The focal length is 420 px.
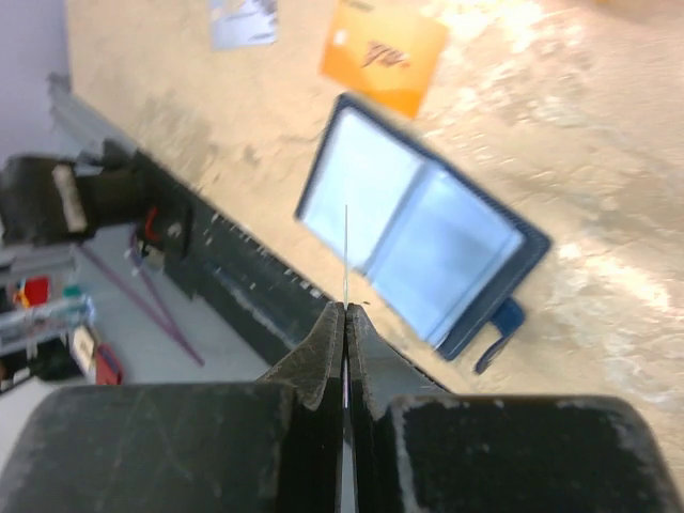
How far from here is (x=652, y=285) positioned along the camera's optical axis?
19.2cm

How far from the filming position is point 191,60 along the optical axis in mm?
380

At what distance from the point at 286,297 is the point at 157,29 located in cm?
29.1

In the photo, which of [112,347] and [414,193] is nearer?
[414,193]

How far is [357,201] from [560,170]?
0.122 meters

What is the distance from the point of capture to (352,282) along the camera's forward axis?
0.318 m

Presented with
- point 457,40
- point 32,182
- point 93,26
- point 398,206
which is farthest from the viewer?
point 93,26

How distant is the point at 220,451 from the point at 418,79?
9.73 inches

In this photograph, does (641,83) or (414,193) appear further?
(414,193)

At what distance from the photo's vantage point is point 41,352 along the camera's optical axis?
1.601 meters

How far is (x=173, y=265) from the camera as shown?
1.606 ft

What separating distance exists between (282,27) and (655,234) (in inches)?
10.50

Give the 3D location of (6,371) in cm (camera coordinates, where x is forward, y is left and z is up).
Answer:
(155.7, 128.8, -40.6)

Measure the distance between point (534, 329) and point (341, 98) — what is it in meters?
0.180

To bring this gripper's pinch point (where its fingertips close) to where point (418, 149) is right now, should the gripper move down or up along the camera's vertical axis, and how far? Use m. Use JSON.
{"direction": "up", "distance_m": 0.085}

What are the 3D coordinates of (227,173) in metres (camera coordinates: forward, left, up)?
(0.387, 0.114, 0.083)

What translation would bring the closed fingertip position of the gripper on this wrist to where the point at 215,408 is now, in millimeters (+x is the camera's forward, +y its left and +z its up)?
(-117, 9, 6)

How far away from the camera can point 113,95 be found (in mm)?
501

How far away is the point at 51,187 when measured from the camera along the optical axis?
385 millimetres

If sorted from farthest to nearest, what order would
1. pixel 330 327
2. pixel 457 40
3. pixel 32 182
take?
pixel 32 182 > pixel 457 40 > pixel 330 327

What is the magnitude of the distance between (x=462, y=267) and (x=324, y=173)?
11.0 centimetres

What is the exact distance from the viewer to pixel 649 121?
0.178 meters

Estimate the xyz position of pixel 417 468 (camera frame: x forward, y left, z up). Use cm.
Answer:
(3.0, -0.5, -1.5)

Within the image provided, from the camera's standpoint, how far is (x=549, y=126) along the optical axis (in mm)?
203

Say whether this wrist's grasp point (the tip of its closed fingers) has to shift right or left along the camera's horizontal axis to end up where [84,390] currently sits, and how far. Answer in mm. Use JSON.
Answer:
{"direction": "left", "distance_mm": 20}

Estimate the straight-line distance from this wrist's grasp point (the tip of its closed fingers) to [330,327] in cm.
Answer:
3.4

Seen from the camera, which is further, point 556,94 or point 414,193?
point 414,193
